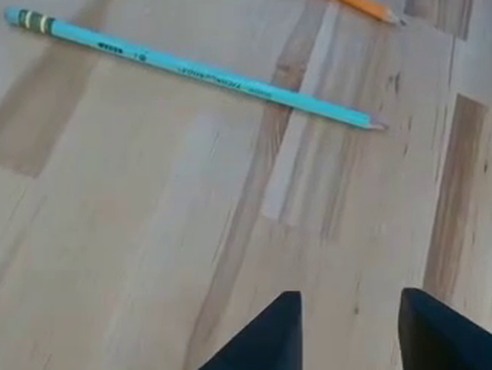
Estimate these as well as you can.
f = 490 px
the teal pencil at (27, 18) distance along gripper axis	139 mm.
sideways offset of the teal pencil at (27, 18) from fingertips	Left 134 mm.
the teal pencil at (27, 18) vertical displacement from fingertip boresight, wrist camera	Up 68 mm.
